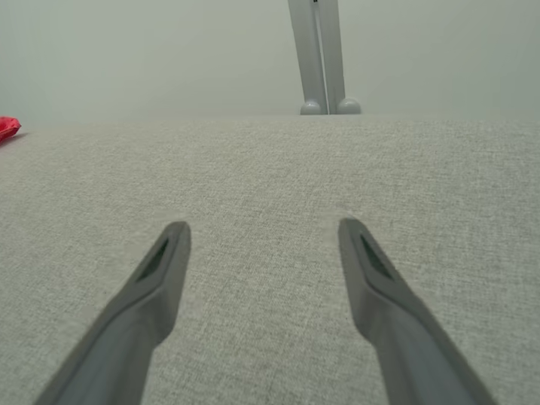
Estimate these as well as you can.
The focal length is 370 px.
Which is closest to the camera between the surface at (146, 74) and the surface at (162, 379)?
The surface at (162, 379) is closer to the camera.
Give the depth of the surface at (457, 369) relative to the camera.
6.5 cm.
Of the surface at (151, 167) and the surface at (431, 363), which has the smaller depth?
the surface at (431, 363)
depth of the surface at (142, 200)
25.7 cm or so.
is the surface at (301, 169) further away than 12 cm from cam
Yep.
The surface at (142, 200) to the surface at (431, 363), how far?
Best guess: 22.6 cm.
